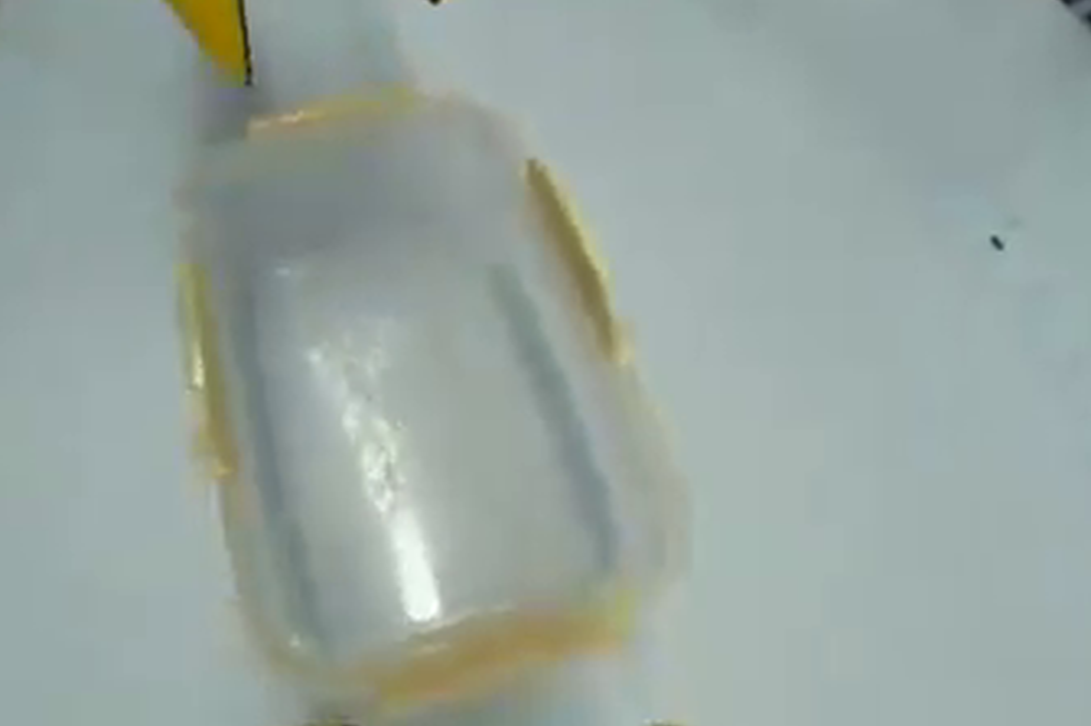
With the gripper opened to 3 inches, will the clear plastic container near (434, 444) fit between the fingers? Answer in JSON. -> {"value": false}
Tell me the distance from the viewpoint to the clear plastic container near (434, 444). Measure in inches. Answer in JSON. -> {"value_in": 9.4}
